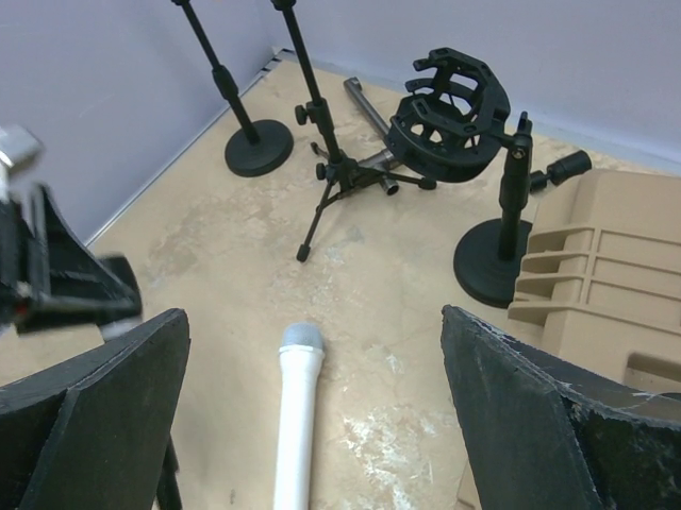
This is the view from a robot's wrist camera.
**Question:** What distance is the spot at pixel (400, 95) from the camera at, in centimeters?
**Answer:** 71.1 cm

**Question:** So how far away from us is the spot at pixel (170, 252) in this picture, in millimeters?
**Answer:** 643 mm

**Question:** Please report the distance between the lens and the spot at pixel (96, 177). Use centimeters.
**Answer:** 71.8 cm

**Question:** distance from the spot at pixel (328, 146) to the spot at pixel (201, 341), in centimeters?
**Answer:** 27.9 cm

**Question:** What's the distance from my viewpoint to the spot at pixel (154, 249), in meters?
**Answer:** 0.653 m

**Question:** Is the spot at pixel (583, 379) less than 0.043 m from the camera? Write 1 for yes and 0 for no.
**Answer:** 0

